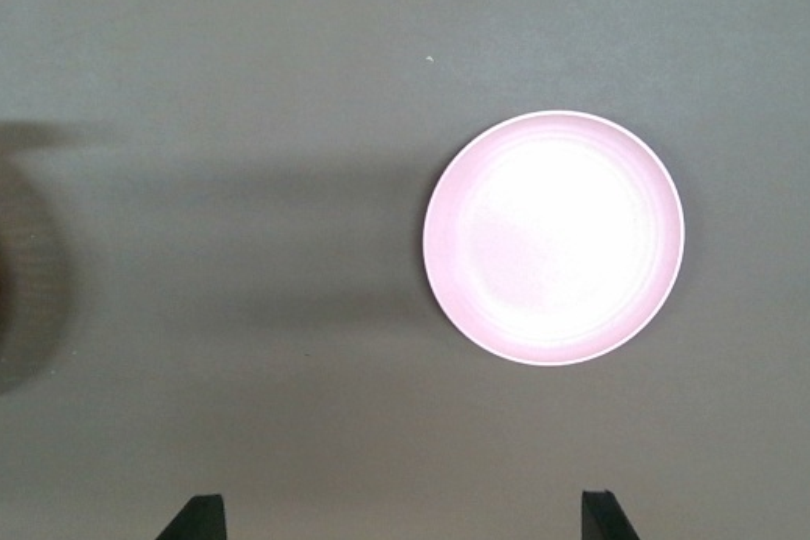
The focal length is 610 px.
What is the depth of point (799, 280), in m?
0.478
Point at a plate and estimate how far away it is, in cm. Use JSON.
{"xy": [553, 230], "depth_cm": 47.0}
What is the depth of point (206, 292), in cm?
50.7
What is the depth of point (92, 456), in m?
0.554
